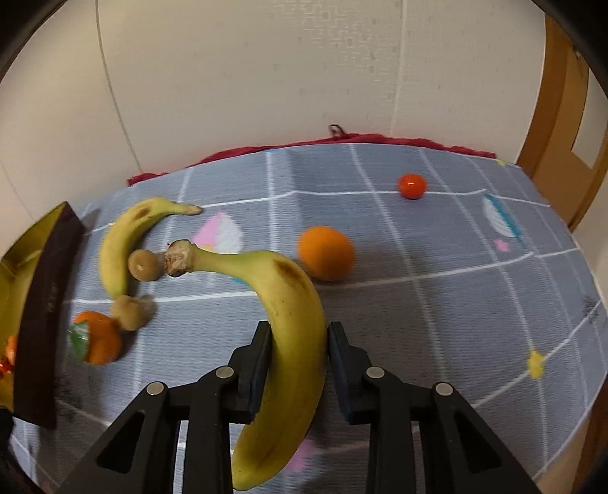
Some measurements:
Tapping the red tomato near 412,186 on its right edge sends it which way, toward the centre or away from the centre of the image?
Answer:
Toward the centre.
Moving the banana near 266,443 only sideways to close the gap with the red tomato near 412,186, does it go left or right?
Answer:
Right.
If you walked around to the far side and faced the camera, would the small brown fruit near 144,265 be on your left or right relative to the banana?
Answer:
Right.
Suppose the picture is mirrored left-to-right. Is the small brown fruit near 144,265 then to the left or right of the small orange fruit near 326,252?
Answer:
Right.
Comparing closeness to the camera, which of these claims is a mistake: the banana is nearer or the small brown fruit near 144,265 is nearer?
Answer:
The small brown fruit is nearer.
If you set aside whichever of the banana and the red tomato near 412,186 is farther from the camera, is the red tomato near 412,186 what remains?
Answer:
No.
